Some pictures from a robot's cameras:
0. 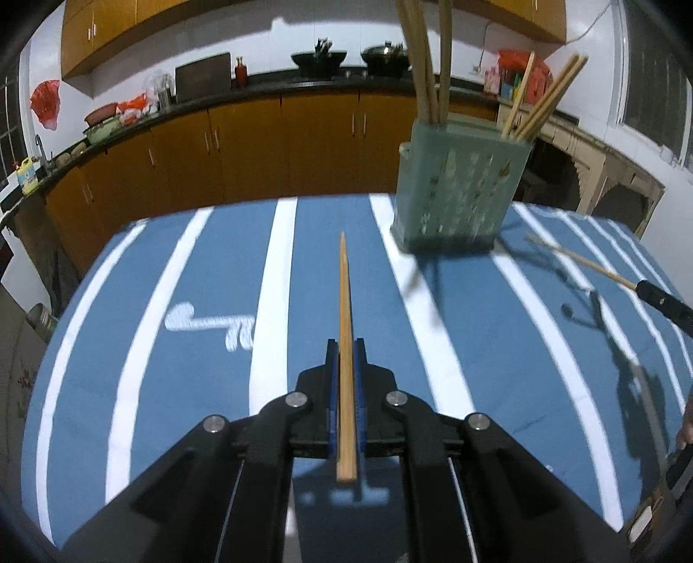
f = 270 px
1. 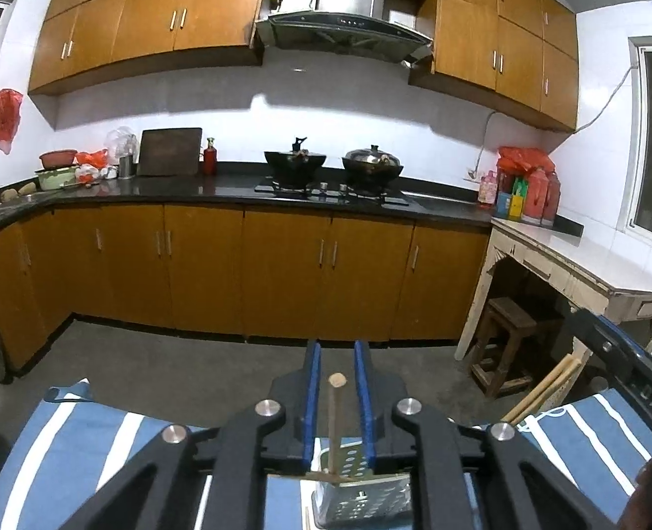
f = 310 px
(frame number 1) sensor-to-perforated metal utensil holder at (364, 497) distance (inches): 8.3
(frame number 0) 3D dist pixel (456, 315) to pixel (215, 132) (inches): 55.5
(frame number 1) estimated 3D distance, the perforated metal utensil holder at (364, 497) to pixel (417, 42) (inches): 64.8
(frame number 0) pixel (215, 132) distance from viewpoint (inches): 43.0
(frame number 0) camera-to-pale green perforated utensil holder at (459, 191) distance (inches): 9.2
